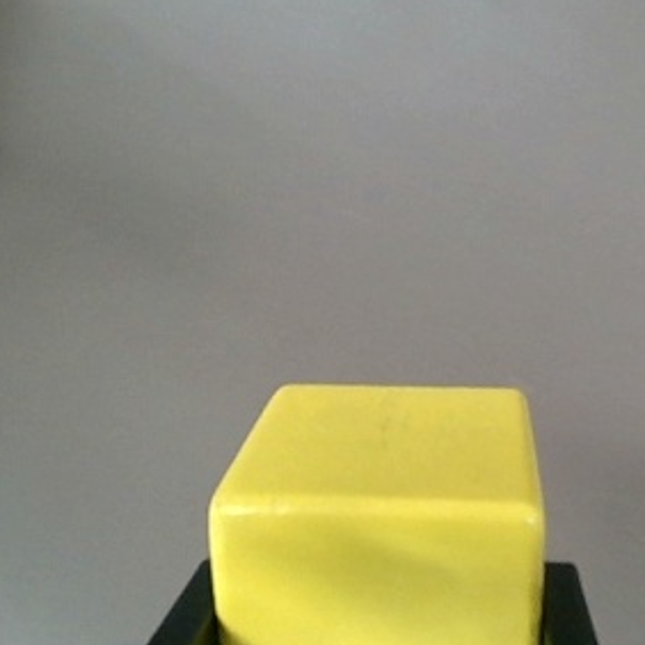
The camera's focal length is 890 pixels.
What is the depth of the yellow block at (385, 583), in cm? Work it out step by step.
True size ~ 4.9 cm
Endpoints: (216, 583), (540, 583)
Apparent size = 540 - 216 = 324 px
Distance = focal length * true size / apparent size = 890 * 4.9 / 324 = 13.5 cm
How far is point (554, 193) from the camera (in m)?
0.473
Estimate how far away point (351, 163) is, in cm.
48.9
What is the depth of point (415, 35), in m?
0.474
